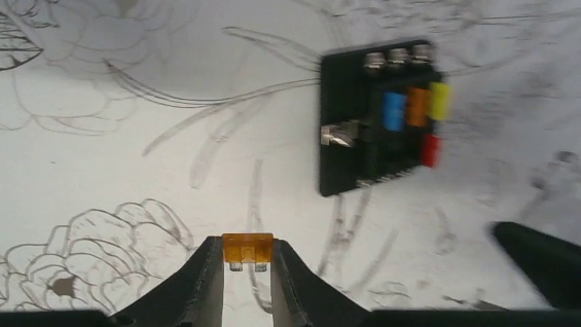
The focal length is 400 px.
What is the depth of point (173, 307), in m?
0.083
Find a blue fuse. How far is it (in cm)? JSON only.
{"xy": [394, 101], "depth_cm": 20.5}
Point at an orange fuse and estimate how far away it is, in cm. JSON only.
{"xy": [242, 248], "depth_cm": 15.1}
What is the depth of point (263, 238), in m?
0.151
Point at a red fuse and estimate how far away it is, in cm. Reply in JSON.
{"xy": [431, 142], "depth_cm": 23.0}
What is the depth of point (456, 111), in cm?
26.0
